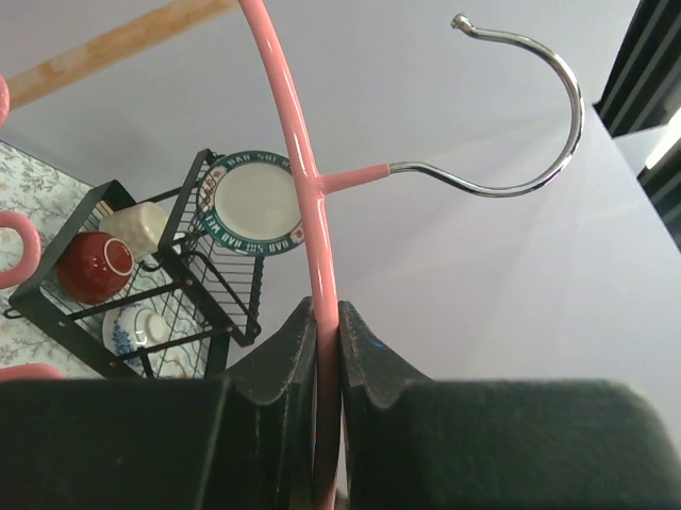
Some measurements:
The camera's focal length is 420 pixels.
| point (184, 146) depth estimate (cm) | 73.8 |
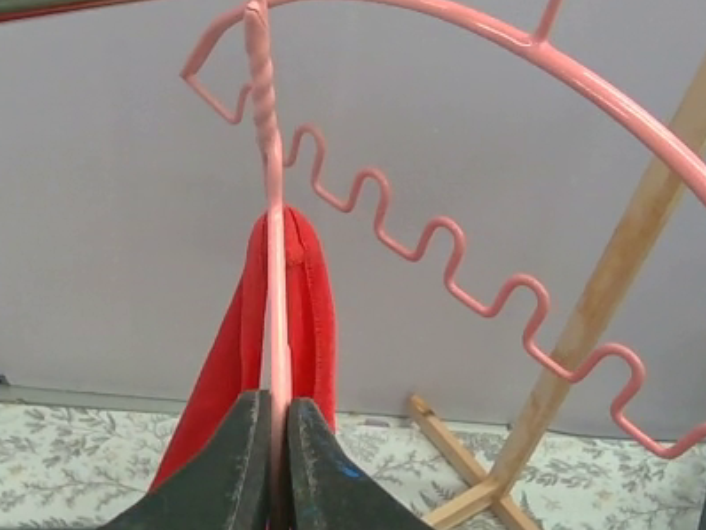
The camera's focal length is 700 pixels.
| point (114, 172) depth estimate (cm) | 59.3 |
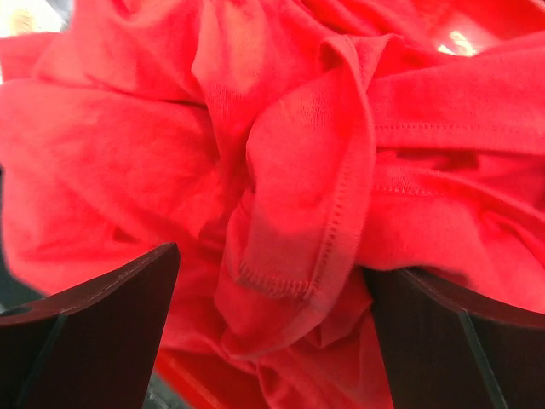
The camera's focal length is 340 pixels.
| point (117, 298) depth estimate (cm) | 9.2 |
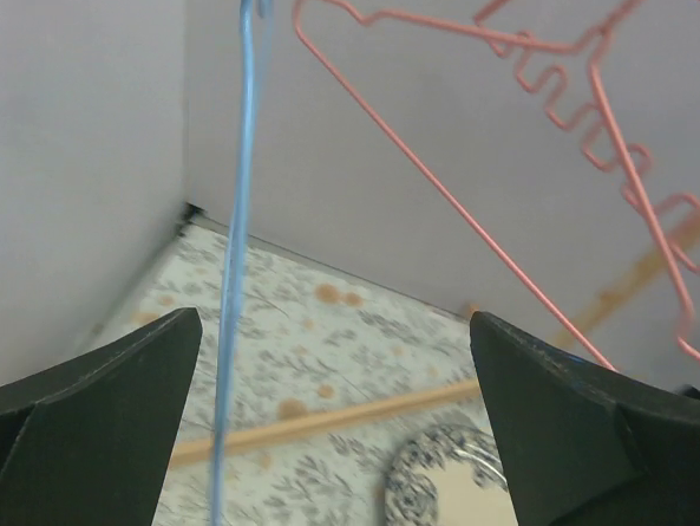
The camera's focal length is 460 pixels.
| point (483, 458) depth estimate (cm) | 59.5 |
